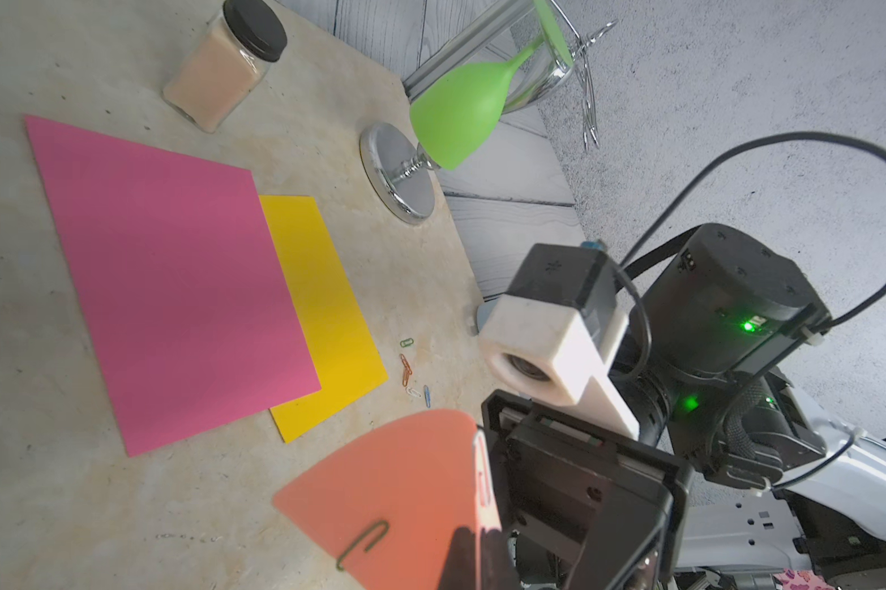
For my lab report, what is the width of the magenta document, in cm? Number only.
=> 14.7
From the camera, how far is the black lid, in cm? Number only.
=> 28.1
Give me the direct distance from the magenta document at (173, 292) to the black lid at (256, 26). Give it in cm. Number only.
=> 19.3
